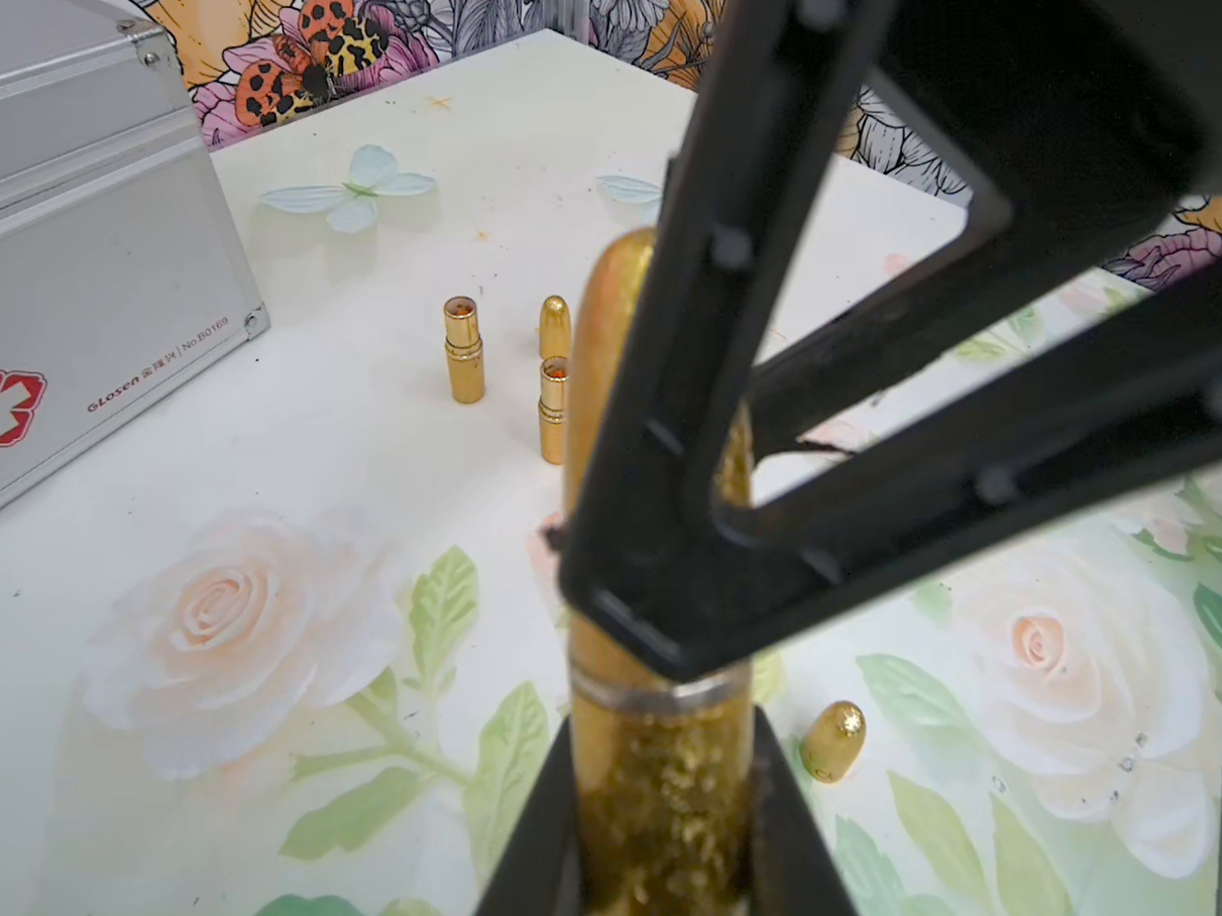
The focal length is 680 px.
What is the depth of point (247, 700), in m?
0.271
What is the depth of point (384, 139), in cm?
57.0
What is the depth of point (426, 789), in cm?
25.7
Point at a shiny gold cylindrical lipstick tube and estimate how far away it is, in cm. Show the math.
Location: (458, 312)
Edge pixels: (459, 296), (469, 403)
Span in the image = sqrt((469 - 459)**2 + (403 - 296)**2) = 107 px
Physical span ~ 5.9 cm
Depth = focal length * physical span / span in the image = 680 * 5.9 / 107 = 37.5 cm
